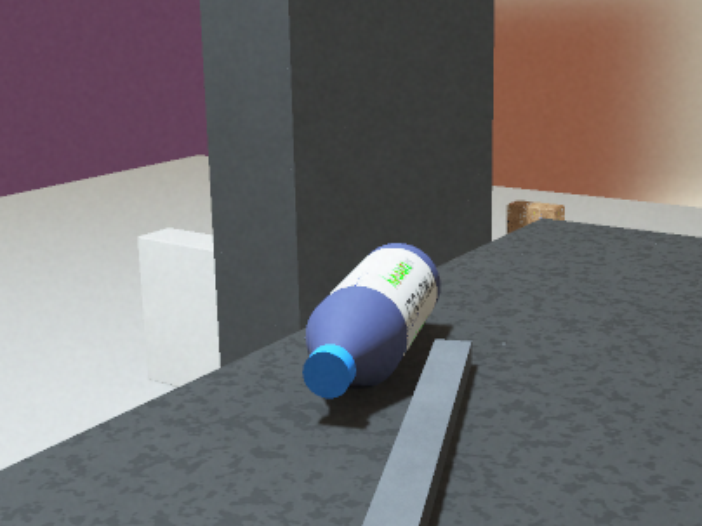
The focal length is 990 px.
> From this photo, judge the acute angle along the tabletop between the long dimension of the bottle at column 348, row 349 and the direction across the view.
74 degrees
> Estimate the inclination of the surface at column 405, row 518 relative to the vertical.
90 degrees
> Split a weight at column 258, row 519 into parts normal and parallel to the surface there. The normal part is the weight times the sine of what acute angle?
90 degrees
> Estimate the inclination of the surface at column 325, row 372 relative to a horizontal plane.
90 degrees
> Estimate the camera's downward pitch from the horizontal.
16 degrees
